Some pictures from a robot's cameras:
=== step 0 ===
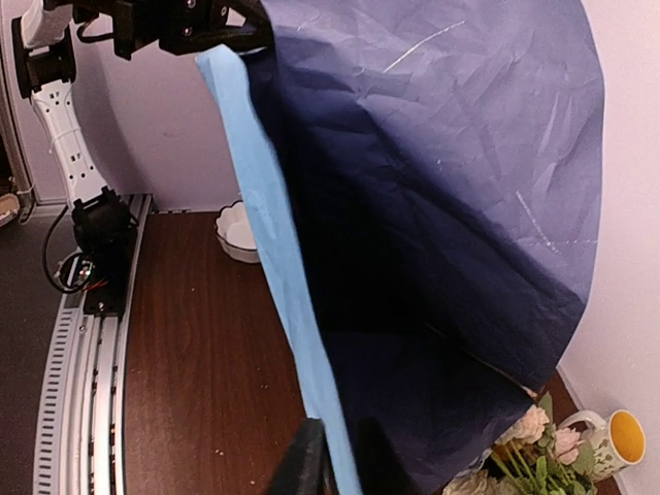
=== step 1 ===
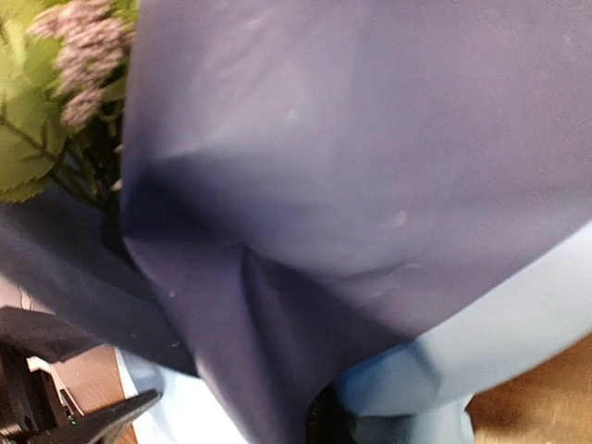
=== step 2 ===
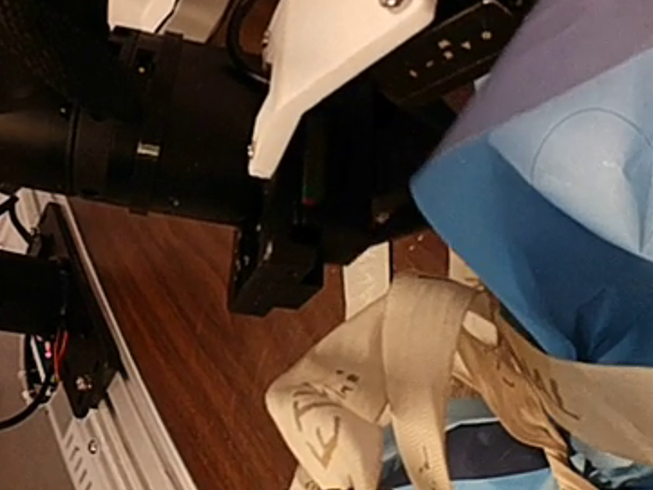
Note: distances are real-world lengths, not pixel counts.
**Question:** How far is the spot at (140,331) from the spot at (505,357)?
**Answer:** Close to 29.5 centimetres.

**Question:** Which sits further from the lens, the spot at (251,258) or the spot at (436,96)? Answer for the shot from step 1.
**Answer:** That's the spot at (251,258).

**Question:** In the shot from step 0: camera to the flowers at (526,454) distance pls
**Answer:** It's 33.3 centimetres away.

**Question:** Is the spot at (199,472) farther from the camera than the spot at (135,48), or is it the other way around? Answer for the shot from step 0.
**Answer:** The spot at (199,472), it's more distant.

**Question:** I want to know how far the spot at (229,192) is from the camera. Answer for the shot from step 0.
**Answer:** About 73.8 centimetres from the camera.

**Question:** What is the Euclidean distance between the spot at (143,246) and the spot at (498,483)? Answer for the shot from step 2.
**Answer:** roughly 30.8 centimetres

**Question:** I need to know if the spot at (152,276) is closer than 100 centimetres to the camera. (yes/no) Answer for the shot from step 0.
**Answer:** yes

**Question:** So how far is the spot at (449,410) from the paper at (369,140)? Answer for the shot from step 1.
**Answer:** About 9.5 centimetres, straight-line.

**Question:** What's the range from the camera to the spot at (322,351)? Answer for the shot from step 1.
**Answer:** The depth is 9.4 centimetres.

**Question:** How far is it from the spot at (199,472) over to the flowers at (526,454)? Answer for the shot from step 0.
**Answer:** Close to 39.4 centimetres.

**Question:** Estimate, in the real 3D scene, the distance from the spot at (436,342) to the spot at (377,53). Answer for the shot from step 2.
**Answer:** Somewhere around 6.6 centimetres.

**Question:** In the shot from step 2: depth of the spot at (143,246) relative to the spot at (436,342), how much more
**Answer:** The spot at (143,246) sits 26.7 centimetres further back.

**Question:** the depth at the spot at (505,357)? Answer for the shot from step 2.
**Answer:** 15.2 centimetres from the camera.

